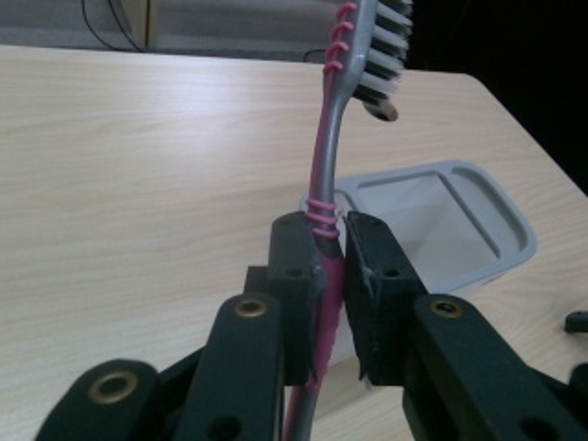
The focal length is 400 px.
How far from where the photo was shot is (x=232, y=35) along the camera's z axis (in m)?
1.658

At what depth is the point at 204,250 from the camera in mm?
294

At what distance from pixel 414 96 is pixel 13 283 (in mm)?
497

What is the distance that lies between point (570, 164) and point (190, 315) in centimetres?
128.2

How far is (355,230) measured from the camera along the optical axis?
0.319ft

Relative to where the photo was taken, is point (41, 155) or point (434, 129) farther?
point (434, 129)

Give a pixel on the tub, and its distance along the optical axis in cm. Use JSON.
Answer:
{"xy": [451, 221], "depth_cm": 26.0}

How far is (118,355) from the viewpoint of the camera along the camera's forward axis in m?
0.234

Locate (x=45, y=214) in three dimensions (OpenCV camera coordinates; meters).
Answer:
(-0.172, -0.004, 0.270)

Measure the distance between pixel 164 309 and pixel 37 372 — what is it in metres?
0.076

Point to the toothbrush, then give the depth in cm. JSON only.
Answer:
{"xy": [326, 197], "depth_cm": 9.5}

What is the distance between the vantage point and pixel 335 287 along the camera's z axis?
9.5 cm

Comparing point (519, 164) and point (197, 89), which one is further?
point (519, 164)

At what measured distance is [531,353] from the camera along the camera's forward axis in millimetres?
342

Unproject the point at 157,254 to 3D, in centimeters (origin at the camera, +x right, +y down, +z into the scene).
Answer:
(-9.7, 2.4, 28.0)

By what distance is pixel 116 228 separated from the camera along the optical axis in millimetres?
281

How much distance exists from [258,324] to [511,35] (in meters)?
1.490

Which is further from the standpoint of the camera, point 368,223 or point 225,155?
point 225,155

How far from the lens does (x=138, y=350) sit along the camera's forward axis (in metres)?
0.239
